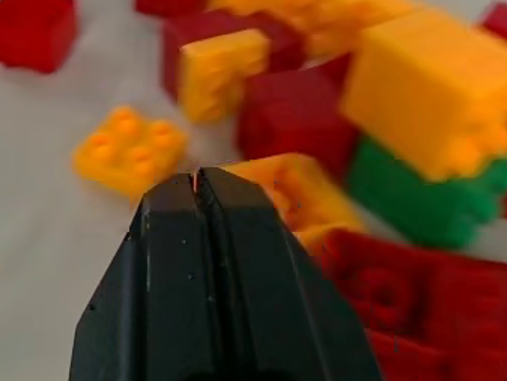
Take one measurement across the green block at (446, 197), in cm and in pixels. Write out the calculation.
Actual span ≈ 4.6 cm
Edge pixels: (350, 185), (502, 204)
Span in pixels = √((502 - 350)² + (204 - 185)²) = 153 px
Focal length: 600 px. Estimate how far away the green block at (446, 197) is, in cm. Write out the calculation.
Depth = focal length × actual span / span in pixels = 600 × 4.6 / 153 = 18.0 cm
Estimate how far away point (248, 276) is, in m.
0.066
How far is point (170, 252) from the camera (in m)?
0.069
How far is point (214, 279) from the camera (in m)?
0.069
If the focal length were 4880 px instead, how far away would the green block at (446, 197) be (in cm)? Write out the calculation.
Depth = focal length × actual span / span in pixels = 4880 × 4.6 / 153 = 146.7 cm
